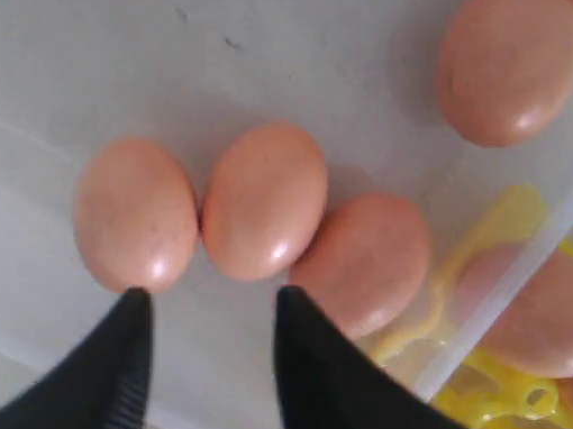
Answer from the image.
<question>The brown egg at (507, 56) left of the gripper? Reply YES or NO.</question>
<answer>NO.</answer>
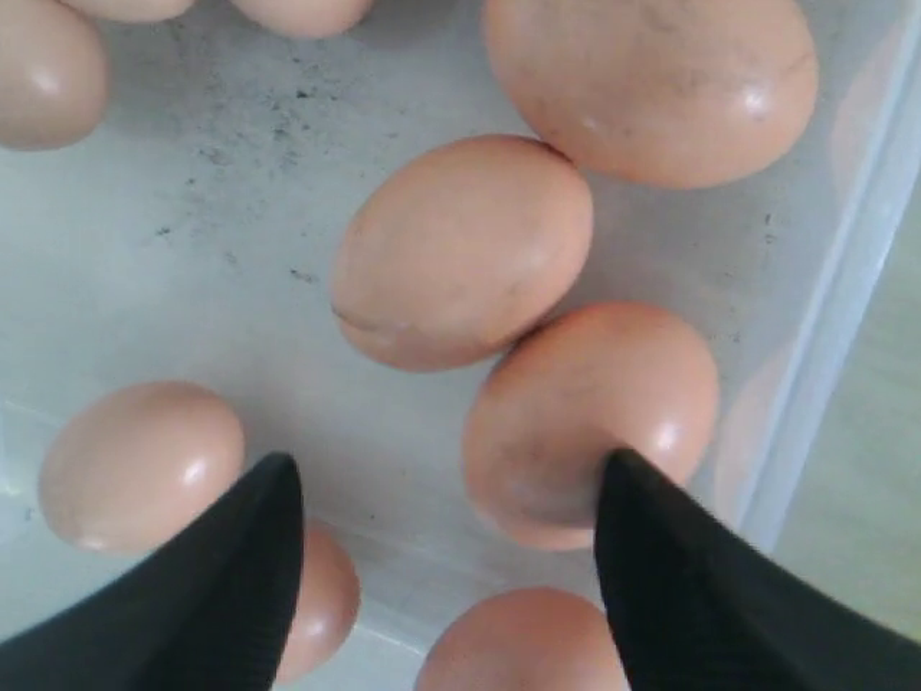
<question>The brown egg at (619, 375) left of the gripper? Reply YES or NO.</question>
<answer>NO.</answer>
